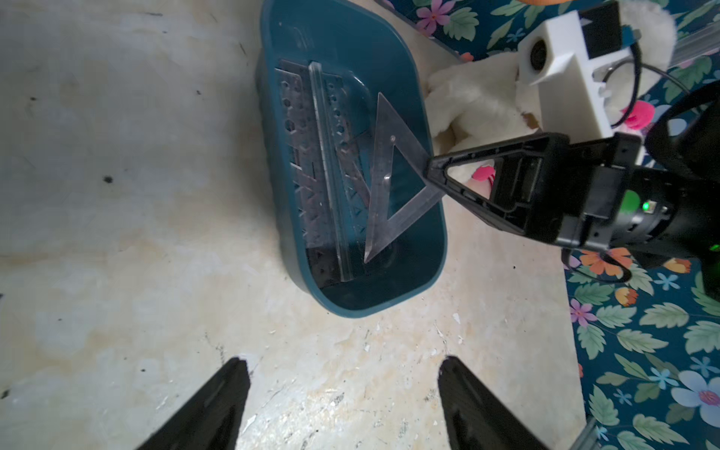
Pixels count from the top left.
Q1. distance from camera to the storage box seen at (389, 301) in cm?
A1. About 20.5 cm.

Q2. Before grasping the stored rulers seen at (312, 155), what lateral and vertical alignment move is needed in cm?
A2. Left by 3.6 cm, then up by 3.3 cm.

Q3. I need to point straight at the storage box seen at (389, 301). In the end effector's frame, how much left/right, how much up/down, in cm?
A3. Right by 3.4 cm, then down by 5.6 cm.

